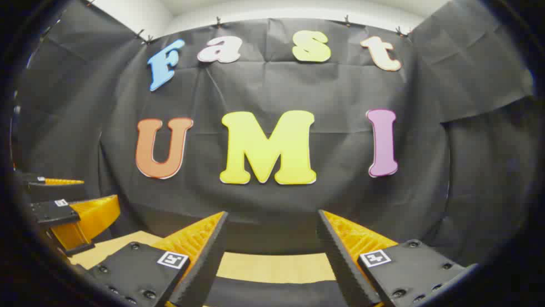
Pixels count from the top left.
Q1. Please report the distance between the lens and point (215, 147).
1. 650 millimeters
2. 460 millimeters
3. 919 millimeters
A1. 1

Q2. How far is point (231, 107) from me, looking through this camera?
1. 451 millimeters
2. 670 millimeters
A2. 2

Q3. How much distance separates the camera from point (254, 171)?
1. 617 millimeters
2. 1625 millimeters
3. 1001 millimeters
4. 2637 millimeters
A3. 1

